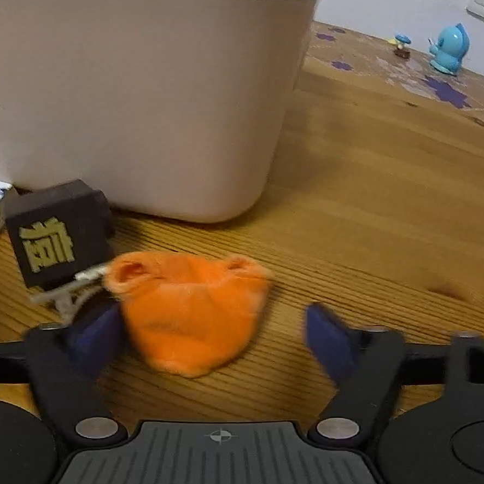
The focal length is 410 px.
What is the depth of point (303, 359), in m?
0.158
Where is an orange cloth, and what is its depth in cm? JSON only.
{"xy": [190, 310], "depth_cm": 14.5}
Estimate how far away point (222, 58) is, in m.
0.135
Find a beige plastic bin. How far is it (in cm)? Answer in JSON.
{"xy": [139, 69], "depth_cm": 14.0}
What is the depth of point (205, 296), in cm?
14.8
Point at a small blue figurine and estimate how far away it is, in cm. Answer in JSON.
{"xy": [452, 44], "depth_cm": 43.5}
